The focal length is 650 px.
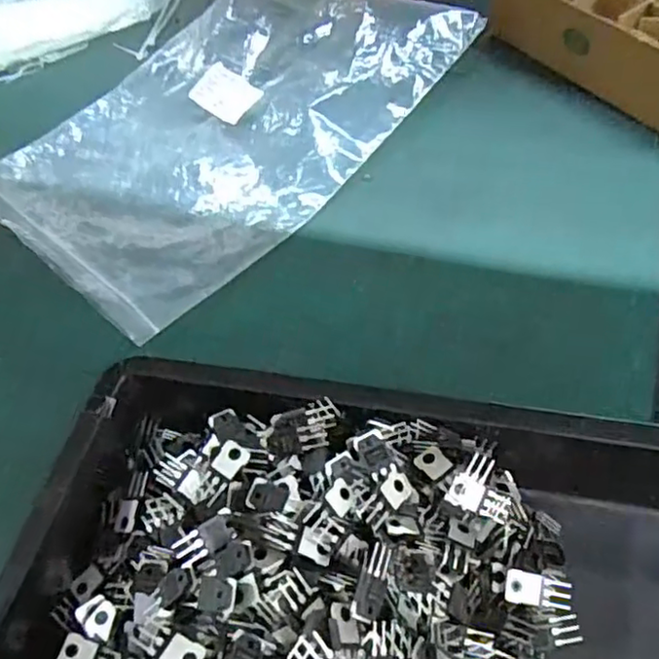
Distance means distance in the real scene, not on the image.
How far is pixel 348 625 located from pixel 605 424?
217 mm

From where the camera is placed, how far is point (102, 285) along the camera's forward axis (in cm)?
52.2

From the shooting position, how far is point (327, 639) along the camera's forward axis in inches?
11.25

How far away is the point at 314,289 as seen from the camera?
1.706ft

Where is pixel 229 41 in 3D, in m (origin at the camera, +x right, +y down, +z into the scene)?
(-0.105, -0.303, 0.685)

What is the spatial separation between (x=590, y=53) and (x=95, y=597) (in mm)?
586

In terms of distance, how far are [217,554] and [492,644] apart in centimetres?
14.5

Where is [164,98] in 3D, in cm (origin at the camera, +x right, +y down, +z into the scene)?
(-16.9, -23.8, 67.5)

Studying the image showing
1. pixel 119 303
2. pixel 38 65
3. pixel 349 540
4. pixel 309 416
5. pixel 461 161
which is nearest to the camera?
pixel 349 540

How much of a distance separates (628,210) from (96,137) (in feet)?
1.671

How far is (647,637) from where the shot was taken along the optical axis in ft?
1.085

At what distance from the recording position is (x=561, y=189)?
1.804 ft

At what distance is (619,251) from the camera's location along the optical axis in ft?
1.653

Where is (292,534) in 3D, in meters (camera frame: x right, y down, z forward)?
(-0.018, 0.100, 0.317)

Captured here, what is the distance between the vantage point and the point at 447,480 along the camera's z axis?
340 millimetres

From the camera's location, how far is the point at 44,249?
558mm

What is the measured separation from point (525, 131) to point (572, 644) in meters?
0.425

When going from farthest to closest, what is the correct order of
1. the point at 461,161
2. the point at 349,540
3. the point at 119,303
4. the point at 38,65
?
1. the point at 38,65
2. the point at 461,161
3. the point at 119,303
4. the point at 349,540

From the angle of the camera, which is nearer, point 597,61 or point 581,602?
point 581,602

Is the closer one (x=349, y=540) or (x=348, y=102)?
(x=349, y=540)

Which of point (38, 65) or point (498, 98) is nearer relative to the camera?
point (498, 98)

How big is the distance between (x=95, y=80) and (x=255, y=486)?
2.114ft

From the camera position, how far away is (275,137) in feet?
2.001
